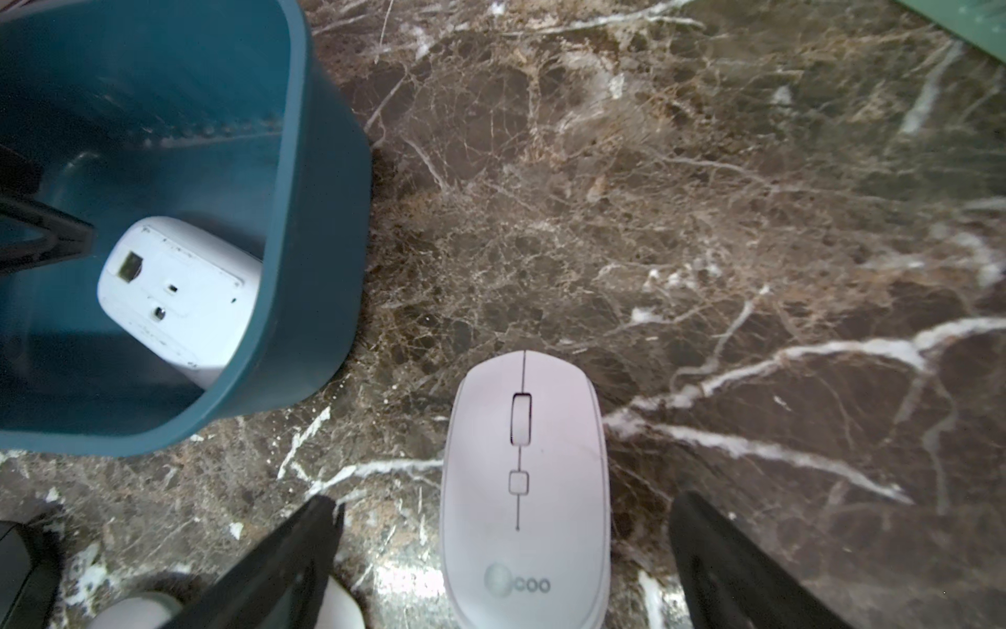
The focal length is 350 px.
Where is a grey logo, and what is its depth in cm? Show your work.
Location: (501, 584)
Endpoints: (484, 575), (535, 592)
Apparent span = √((535 − 484)² + (592 − 575)²) = 54 px
Physical span ≈ 1.6 cm
Depth = focal length × physical span / apparent span = 350 × 1.6 / 54 = 10.4 cm
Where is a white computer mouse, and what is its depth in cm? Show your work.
Location: (525, 505)
Endpoints: (442, 490), (608, 490)
Apparent span = 608 − 442 = 166 px
Physical span ≈ 5.5 cm
Depth = focal length × physical span / apparent span = 350 × 5.5 / 166 = 11.6 cm
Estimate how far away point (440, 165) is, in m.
0.174
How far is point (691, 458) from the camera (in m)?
0.133
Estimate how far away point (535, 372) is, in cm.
13.2
